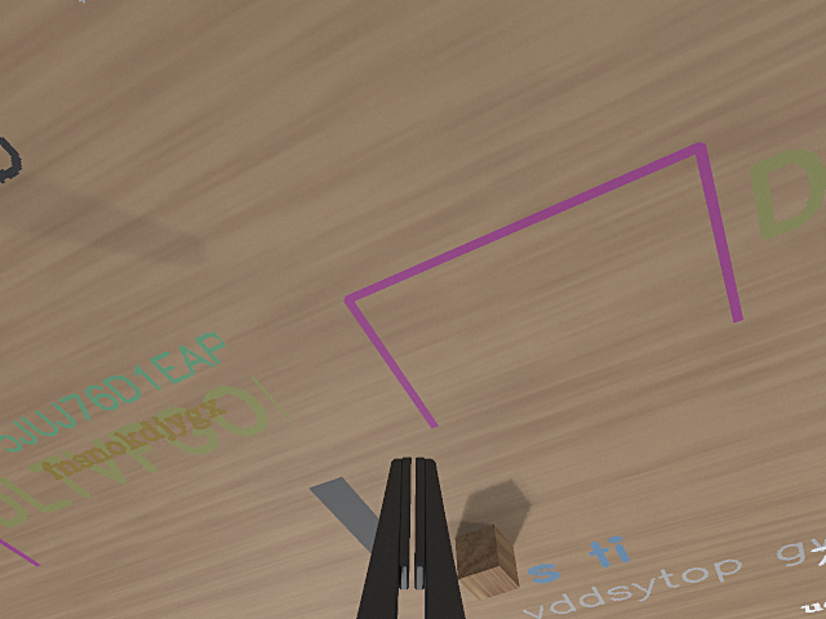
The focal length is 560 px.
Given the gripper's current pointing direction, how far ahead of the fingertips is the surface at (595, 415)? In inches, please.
2.6 inches.

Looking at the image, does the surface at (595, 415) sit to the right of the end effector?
Yes.

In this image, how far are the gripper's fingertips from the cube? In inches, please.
5.2 inches.

